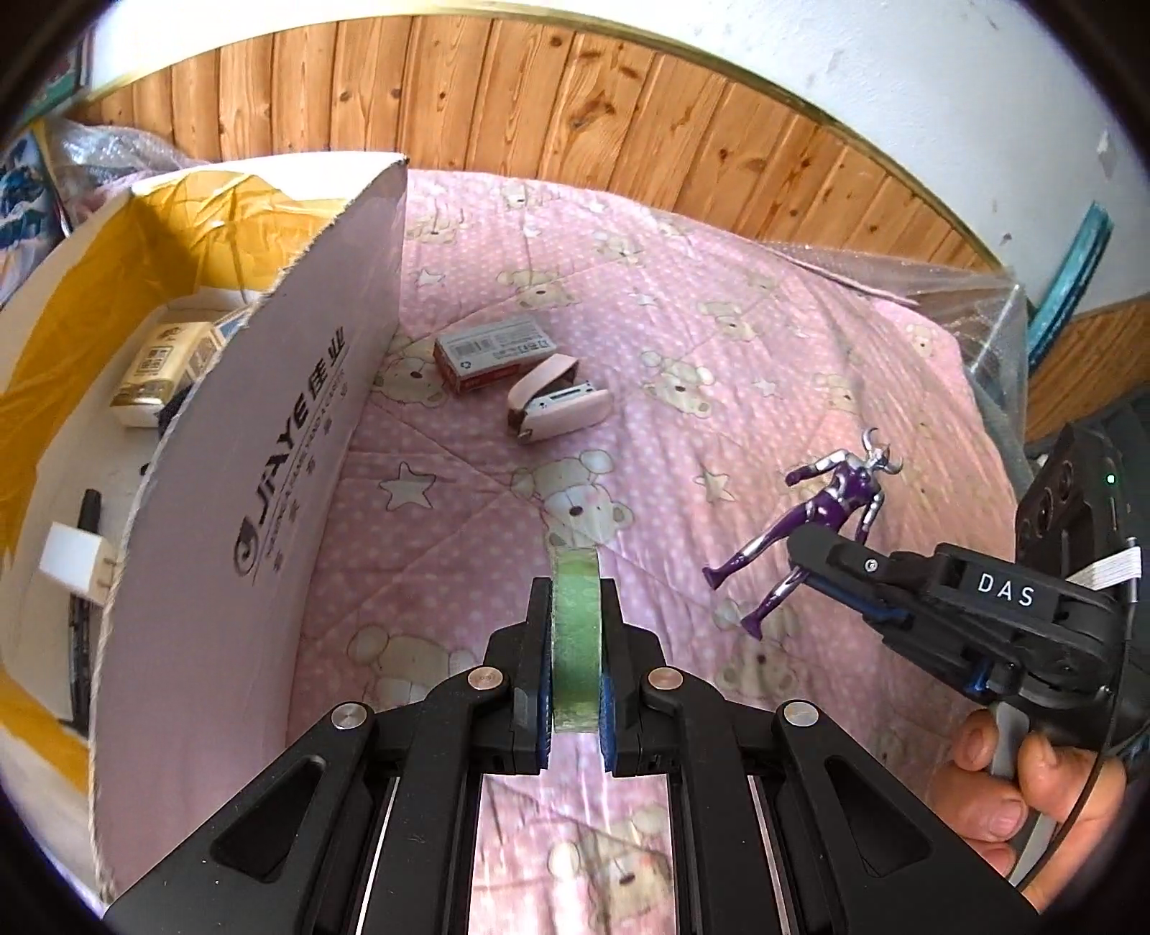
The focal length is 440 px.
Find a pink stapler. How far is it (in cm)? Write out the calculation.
Position in the image: (548, 403)
Opposite edges: (529, 371), (575, 430)
Span in the image = √((575 - 529)² + (430 - 371)²) = 75 px
True span ≈ 4.4 cm
Distance = focal length × true span / span in the image = 440 × 4.4 / 75 = 25.8 cm
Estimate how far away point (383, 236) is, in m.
0.182
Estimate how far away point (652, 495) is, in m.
0.249
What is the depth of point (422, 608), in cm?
18.5
